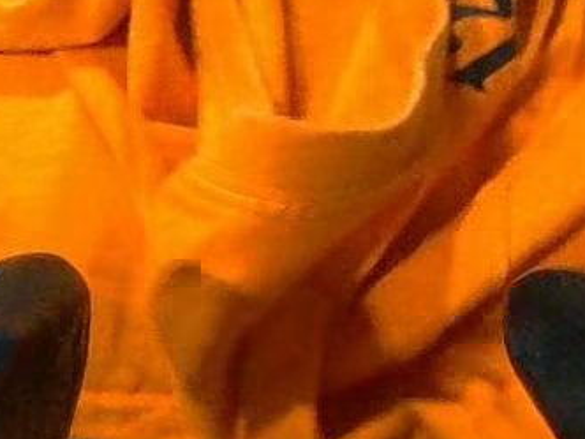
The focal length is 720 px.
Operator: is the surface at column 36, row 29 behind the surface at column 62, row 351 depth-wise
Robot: yes
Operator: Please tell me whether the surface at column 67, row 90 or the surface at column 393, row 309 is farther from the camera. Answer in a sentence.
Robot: It's the surface at column 67, row 90.
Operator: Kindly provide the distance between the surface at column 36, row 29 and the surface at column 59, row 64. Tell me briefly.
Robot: About 0.9cm apart.
